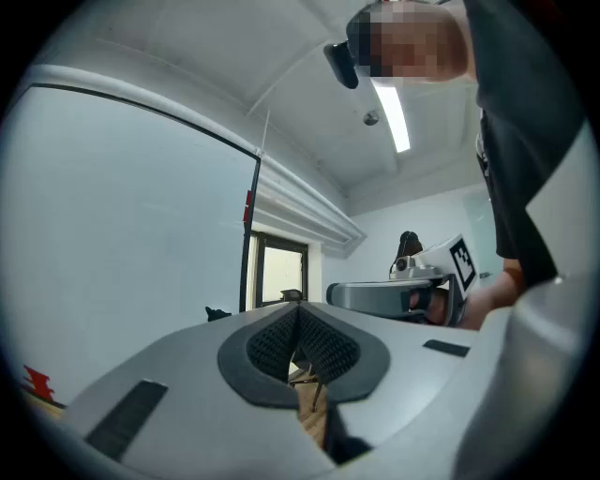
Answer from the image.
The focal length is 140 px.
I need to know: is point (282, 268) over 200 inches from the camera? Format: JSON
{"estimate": false}

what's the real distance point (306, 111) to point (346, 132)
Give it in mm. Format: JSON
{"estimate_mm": 794}

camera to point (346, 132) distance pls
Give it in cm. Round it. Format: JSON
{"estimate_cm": 205}

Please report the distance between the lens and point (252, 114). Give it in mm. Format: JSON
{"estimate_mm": 1613}

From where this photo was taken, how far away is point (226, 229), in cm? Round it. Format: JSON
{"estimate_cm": 41}

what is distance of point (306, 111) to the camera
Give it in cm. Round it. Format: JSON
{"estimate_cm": 171}

